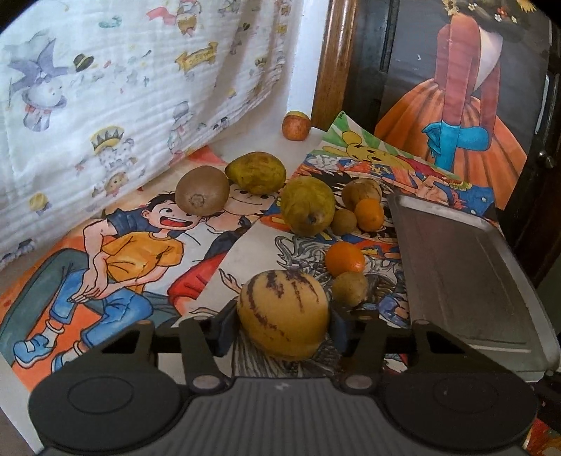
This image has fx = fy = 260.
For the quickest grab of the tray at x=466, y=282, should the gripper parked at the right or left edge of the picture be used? Right
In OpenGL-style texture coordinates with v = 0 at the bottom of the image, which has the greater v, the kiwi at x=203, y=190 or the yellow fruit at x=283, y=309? The kiwi
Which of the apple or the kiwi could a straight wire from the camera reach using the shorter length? The kiwi
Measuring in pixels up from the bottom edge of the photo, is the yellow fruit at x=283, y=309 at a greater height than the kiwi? No
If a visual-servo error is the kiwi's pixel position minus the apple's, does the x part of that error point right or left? Left
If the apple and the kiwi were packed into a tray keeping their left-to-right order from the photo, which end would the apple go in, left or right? Right
